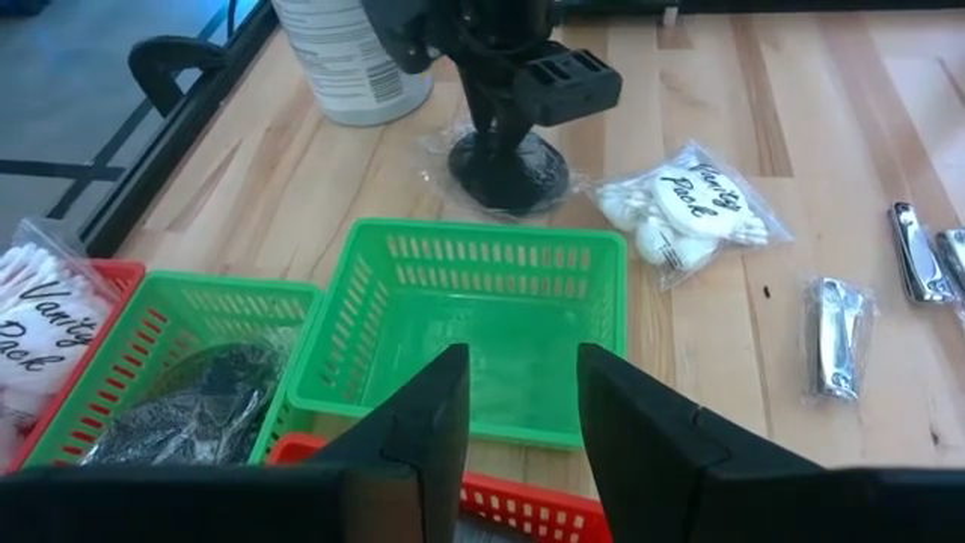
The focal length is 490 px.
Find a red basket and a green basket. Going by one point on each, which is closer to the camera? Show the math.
Red basket: at (554, 515), depth ≈ 19.5 cm
Green basket: at (507, 288), depth ≈ 30.0 cm
Comparison: 19.5 < 30.0
Closer: red basket
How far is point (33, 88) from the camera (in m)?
2.163
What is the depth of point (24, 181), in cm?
179.3
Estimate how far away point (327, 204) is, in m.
0.373
